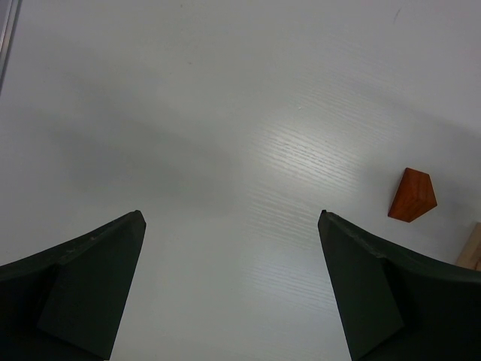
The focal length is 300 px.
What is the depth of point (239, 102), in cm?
29.7
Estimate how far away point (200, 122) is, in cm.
29.8
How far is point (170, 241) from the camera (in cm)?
31.6
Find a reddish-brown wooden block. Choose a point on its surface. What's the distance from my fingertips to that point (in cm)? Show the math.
Where the fingertips would meet: at (229, 217), depth ≈ 14.9 cm
Reddish-brown wooden block: at (415, 199), depth ≈ 30.3 cm
Ahead = object depth − fingertip depth = 30.3 − 14.9 = 15.4 cm
Right of the fingertips ≈ 18.5 cm
Down from the fingertips ≈ 0.1 cm
Total distance = √(ahead² + right² + down²) = √(15.4² + 18.5² + 0.1²) = 24.1 cm
